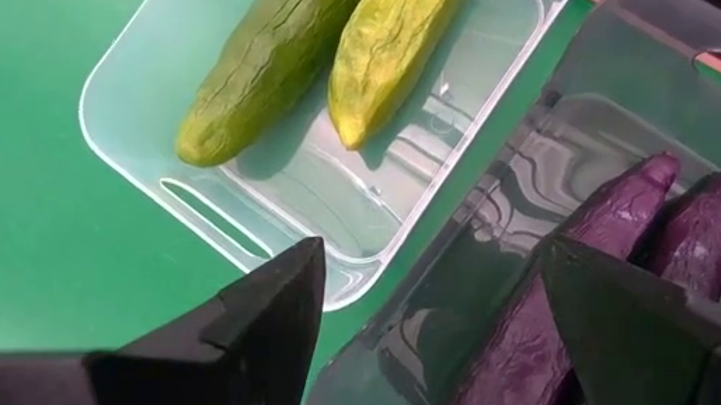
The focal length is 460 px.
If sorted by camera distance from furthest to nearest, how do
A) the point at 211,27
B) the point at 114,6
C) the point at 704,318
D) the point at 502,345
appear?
the point at 114,6 > the point at 211,27 > the point at 502,345 > the point at 704,318

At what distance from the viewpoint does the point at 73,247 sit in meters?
0.270

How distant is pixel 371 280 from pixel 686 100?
5.86 inches

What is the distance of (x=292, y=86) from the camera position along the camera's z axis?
223 mm

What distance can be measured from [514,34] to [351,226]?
5.22 inches

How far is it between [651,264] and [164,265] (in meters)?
0.240

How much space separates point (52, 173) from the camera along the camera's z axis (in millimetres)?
278

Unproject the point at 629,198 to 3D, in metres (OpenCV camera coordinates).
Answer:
(0.114, -0.002, 0.186)

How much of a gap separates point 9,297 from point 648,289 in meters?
0.324

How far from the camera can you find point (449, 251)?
22.8 centimetres

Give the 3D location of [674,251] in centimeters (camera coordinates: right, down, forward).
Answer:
(12.5, 2.0, 17.6)

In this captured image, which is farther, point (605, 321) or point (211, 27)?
point (211, 27)

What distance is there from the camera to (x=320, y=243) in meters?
0.106

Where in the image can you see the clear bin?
[147,100]

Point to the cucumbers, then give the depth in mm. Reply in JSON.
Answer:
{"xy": [293, 44], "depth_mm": 212}

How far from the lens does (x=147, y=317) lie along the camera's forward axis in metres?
0.255

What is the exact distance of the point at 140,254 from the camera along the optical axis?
0.261 metres

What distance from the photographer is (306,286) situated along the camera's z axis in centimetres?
9.2

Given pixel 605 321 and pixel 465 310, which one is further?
pixel 465 310
